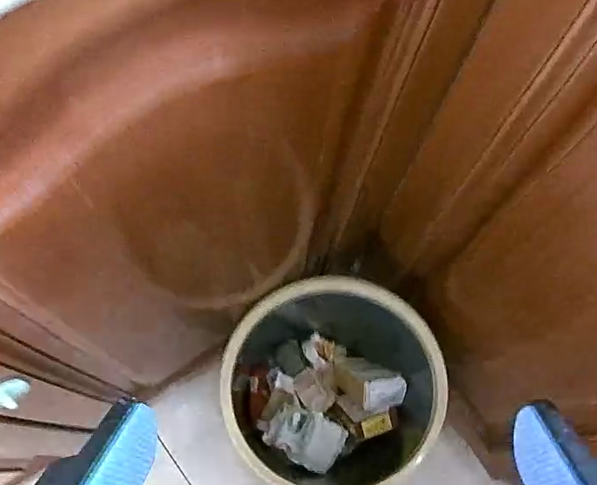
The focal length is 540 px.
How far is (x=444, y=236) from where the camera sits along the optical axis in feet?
1.553

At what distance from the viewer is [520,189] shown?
13.81 inches

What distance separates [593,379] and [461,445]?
15.09 inches

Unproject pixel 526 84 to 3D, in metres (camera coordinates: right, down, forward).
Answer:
(0.135, -0.096, 0.293)

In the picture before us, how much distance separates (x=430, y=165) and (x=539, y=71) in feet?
0.520

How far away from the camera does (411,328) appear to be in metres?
0.568

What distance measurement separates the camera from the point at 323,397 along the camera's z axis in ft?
2.153

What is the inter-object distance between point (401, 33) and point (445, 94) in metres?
0.117

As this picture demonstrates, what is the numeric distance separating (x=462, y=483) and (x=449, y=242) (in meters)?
0.428

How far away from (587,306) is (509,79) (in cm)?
17.2

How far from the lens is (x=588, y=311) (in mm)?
348

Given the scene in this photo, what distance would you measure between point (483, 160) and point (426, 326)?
0.807ft

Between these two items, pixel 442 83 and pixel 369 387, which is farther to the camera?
pixel 369 387

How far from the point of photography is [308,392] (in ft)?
2.163

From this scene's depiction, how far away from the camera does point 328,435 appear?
0.642 meters

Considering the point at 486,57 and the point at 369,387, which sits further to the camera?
the point at 369,387

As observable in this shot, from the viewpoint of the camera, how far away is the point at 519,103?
308 millimetres

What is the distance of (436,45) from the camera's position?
29.2cm

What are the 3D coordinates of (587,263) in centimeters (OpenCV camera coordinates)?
(19.4, 1.3, 32.6)

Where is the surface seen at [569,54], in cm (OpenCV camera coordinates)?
(14.5, -10.4, 25.2)
